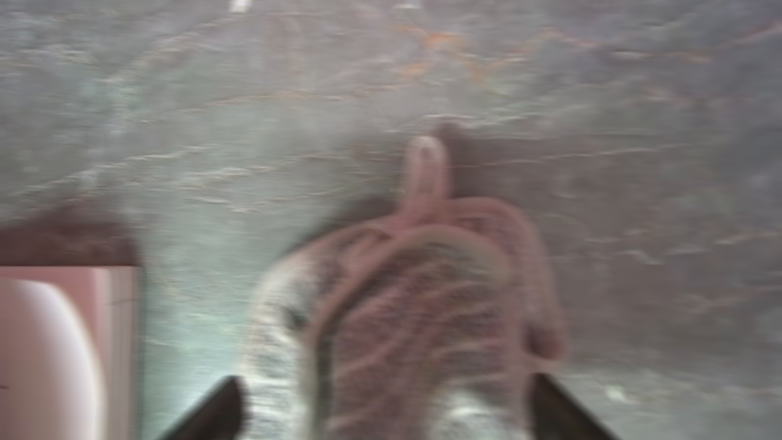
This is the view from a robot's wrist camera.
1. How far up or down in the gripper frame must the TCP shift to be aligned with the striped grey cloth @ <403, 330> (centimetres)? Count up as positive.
0.6
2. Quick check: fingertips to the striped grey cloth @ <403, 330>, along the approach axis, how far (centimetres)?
2.0
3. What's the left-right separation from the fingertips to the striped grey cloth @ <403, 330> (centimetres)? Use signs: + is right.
0.6
